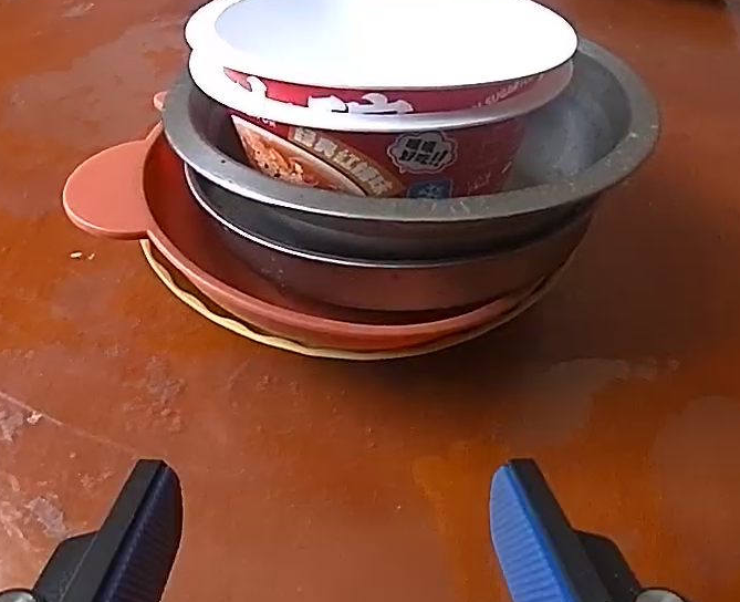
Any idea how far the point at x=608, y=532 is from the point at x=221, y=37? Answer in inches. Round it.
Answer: About 7 inches, straight-line.
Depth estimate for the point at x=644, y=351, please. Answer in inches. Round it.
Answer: It's roughly 9 inches from the lens.
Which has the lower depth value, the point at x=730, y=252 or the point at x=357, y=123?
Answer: That would be the point at x=357, y=123.
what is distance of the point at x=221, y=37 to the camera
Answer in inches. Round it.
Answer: 7 inches, roughly.
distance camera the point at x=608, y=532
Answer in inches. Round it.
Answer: The depth is 7 inches.
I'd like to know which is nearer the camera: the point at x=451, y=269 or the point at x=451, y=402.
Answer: The closer one is the point at x=451, y=269.
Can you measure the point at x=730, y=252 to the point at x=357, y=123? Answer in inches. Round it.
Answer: Best guess: 8 inches.
